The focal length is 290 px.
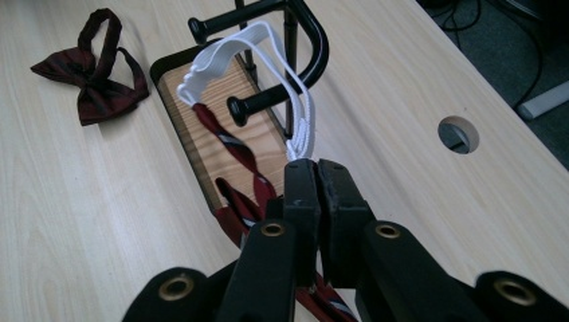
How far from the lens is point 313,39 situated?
5.17 inches

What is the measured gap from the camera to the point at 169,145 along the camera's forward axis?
315 millimetres

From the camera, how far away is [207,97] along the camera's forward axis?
32.8 cm

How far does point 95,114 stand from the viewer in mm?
301

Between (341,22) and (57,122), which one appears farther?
(341,22)

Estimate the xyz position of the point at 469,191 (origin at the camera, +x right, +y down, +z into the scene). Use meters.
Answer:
(0.202, 0.033, 0.316)

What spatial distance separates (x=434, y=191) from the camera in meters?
0.314

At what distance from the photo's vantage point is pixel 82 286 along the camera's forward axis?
263 mm

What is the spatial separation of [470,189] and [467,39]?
139.8cm

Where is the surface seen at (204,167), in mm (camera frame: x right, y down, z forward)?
(-82, 6, 300)

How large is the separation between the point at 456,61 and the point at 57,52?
49.3 centimetres

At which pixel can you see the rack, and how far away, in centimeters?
(316, 47), 12.9 centimeters

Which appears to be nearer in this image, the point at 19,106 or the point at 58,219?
the point at 58,219

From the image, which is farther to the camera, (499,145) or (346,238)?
(499,145)

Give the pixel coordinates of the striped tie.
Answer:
(235, 208)

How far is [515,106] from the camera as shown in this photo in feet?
4.105

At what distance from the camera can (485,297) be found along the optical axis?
54 mm

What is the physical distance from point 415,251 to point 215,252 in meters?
0.247

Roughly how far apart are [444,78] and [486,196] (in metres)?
0.154
